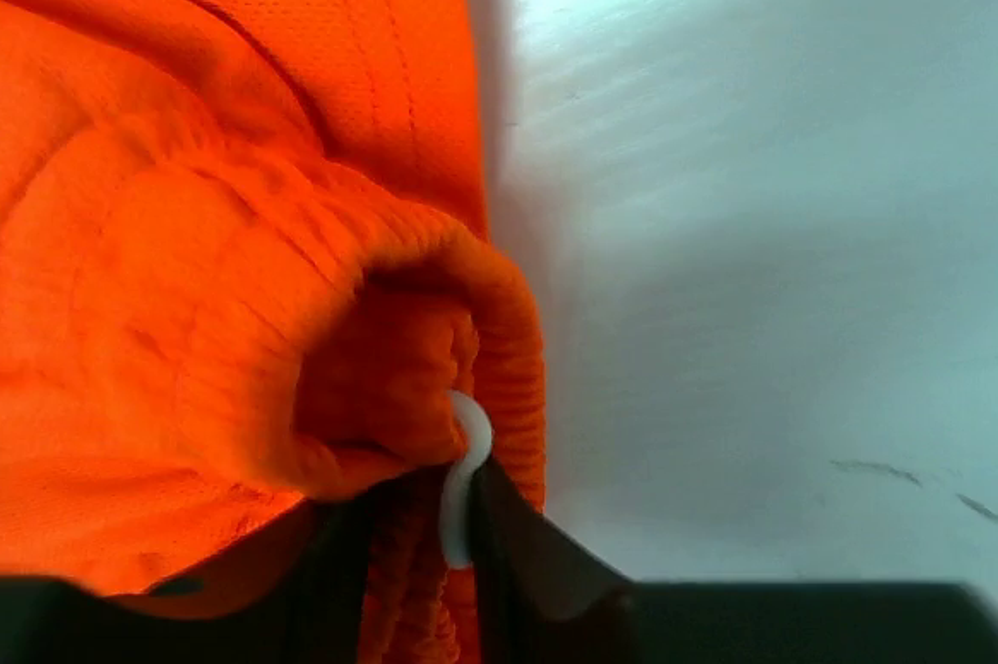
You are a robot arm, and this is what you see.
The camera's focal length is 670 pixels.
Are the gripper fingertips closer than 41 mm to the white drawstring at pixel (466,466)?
Yes

